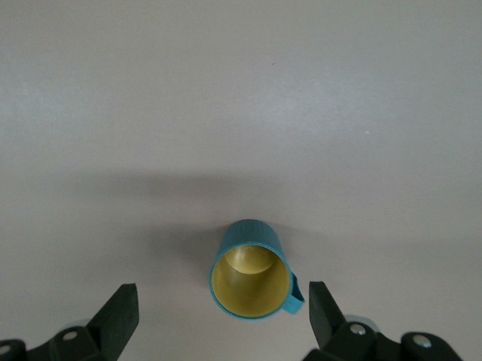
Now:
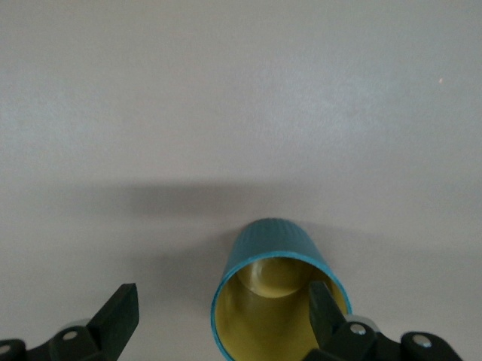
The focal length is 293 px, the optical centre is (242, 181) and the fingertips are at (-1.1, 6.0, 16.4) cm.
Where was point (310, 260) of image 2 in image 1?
[275, 250]
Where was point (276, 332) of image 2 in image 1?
[249, 293]
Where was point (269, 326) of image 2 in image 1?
[245, 290]
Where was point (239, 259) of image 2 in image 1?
[227, 244]
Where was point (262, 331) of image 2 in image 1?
[240, 292]
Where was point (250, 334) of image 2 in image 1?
[232, 293]
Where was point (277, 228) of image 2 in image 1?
[254, 226]
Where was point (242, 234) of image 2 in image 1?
[229, 228]
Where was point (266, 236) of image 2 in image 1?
[246, 231]
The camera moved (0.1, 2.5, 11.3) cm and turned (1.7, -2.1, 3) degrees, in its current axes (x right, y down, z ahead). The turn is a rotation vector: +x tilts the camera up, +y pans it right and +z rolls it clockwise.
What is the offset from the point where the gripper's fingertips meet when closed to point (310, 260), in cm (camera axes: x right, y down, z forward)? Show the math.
Match in image 1: (275, 250)
Lens distortion: small, but there's too little parallax to triangulate reliably
Depth by eye ~ 16.6 cm
Right of the camera = (x - centre x) * depth / focal length = (310 - 242) * 16.6 / 293 = 3.9 cm
Down from the camera = (y - centre y) * depth / focal length = (260 - 181) * 16.6 / 293 = 4.5 cm
From the fingertips = (right, down, depth) - fingertips = (3.9, 4.5, 16.6) - (-1.1, 6.0, 16.4) = (5.0, -1.5, 0.2) cm
If I closed now, would that point be between the fingertips? maybe
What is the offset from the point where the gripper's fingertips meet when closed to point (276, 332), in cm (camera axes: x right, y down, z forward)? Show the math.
Match in image 1: (249, 293)
Lens distortion: small
Without the rotation = (249, 293) rotated by (-1.7, 2.1, -3) degrees = (266, 302)
Disparity in y = 302 - 332 = -30 px
Pixels from centre = 302 - 181 = 121 px
Depth = (focal length * move down - pixels from centre * move ahead) / disparity = (293 * 2.5 - 121 * 11.3) / (-30) = (732.5 - 1367.3) / (-30) = -634.8 / (-30) = 21.2 cm
Right of the camera = (x - centre x) * depth / focal length = (276 - 242) * 21.2 / 293 = 2.5 cm
Down from the camera = (y - centre y) * depth / focal length = (332 - 181) * 21.2 / 293 = 10.9 cm
From the fingertips = (right, down, depth) - fingertips = (2.5, 10.9, 21.2) - (-1.1, 6.0, 16.4) = (3.6, 4.9, 4.8) cm
If I closed now, would that point be between the fingertips? no
